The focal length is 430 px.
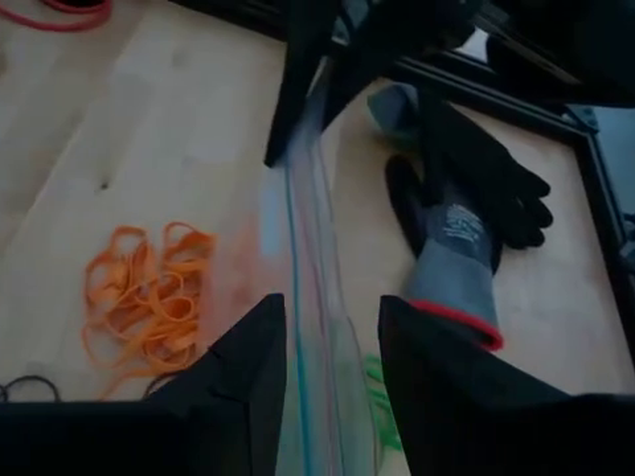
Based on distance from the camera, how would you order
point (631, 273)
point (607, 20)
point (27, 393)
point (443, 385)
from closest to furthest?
point (443, 385)
point (607, 20)
point (27, 393)
point (631, 273)

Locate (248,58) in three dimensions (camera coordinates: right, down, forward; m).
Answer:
(-0.071, -0.183, 0.432)

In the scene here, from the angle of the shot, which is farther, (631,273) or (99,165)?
(631,273)

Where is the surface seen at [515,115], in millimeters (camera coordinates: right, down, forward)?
(233, -145, 520)

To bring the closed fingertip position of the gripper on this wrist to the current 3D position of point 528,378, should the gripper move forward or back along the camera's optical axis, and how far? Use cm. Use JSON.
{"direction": "back", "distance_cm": 4.5}

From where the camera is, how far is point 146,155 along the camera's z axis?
1.101 ft

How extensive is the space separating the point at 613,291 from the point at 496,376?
1.523 ft

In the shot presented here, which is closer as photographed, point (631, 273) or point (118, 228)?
point (118, 228)

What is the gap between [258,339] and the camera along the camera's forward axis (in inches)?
3.02

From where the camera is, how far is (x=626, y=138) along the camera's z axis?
2228 mm

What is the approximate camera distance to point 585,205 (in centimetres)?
50.0

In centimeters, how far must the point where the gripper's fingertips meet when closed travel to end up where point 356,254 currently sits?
25.1

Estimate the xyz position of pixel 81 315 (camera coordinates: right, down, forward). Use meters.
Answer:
(-0.150, 0.049, 0.261)

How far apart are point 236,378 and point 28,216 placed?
11.36 inches

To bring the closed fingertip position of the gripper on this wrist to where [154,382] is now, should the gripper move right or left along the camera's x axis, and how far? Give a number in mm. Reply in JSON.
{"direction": "left", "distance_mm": 104}

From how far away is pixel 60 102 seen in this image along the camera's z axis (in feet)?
1.090

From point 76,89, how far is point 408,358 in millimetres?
373

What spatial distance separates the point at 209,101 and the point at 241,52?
8.2cm

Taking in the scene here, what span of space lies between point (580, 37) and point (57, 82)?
368mm

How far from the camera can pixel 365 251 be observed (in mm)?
364

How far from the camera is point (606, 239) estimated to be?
1.537 feet

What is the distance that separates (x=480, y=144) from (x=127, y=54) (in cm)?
34.2

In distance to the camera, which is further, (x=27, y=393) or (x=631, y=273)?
(x=631, y=273)

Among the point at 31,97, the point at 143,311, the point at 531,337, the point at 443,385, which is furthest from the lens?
the point at 531,337

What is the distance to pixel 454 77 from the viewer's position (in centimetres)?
50.9

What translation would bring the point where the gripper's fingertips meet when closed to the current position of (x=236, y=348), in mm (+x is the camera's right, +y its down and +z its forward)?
(-17, 0, -37)

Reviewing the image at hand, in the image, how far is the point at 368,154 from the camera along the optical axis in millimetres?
422
